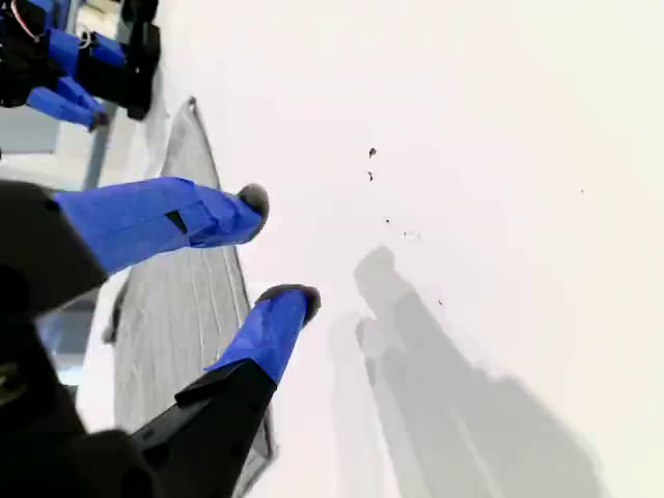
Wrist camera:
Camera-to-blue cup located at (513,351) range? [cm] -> No blue cup in view, so I can't say.
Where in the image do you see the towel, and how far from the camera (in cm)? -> (183,312), 32.8 centimeters
